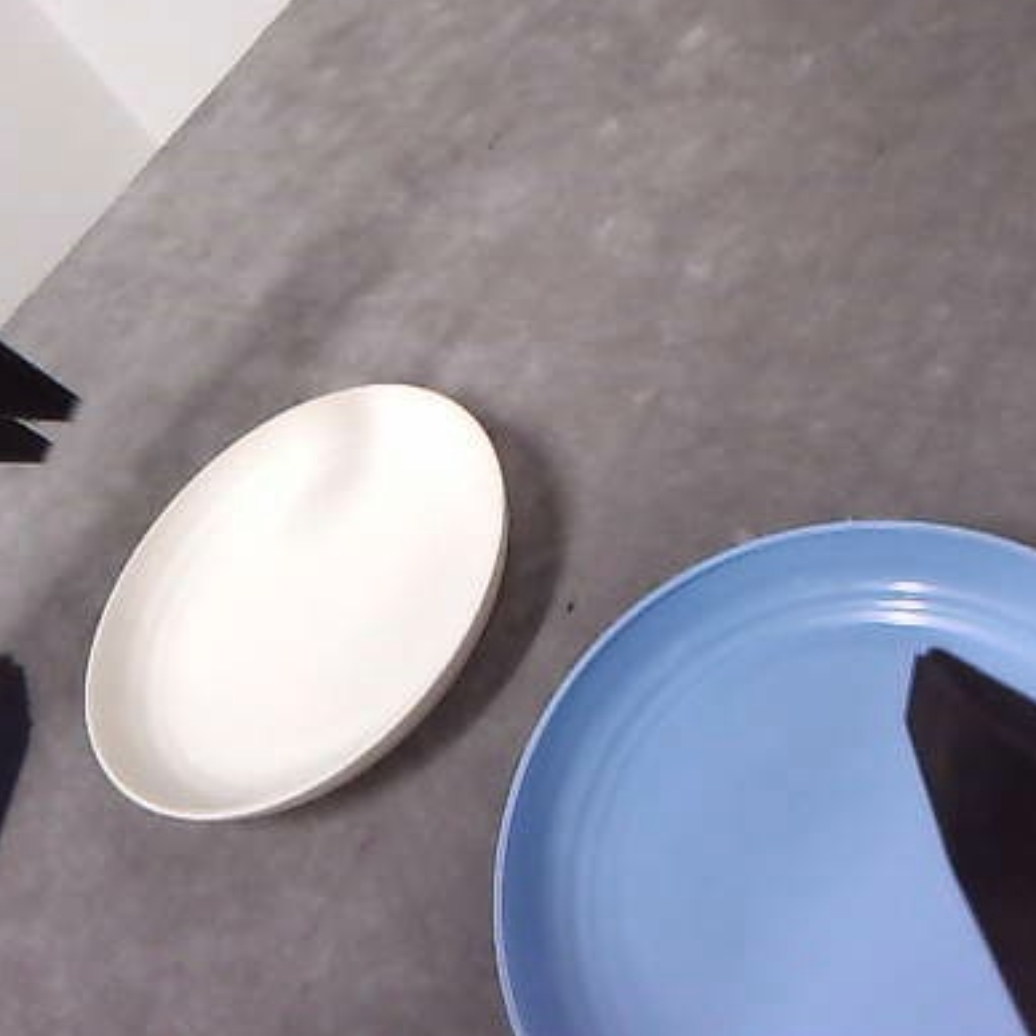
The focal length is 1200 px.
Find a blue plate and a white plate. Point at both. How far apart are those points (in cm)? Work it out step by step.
Blue plate: pixel (722, 871), depth ≈ 34.3 cm
White plate: pixel (300, 604), depth ≈ 49.8 cm
Difference in the image plane ≈ 15.0 cm
Depth difference = 49.8 - 34.3 = 15.5 cm
Total distance = √(difference in the image plane² + depth difference²) = √(15.0² + 15.5²) = 21.6 cm
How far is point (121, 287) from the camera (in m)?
0.778
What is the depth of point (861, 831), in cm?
33.3
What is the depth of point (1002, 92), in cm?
49.2
